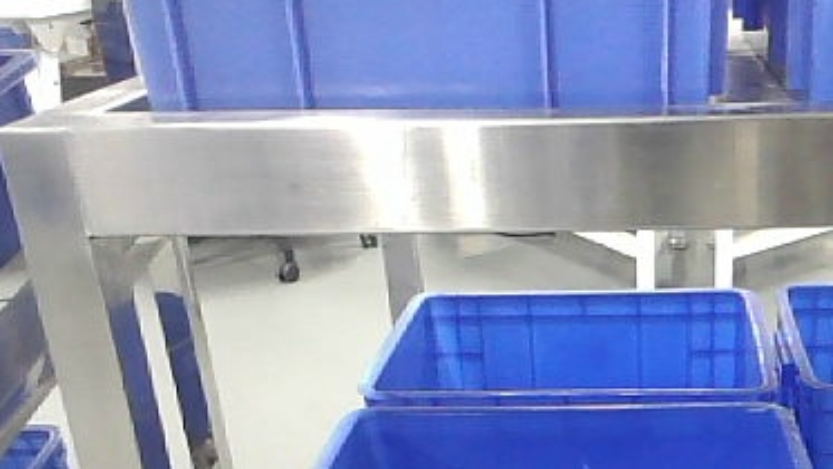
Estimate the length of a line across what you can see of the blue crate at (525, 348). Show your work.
True size ≈ 41.3 cm
Edges: (382, 351), (768, 345)
Size in the image = √((768 − 382)² + (351 − 345)²) = 386 px
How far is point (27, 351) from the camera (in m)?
1.03
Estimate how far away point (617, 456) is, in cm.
105.0
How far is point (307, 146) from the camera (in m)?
0.56
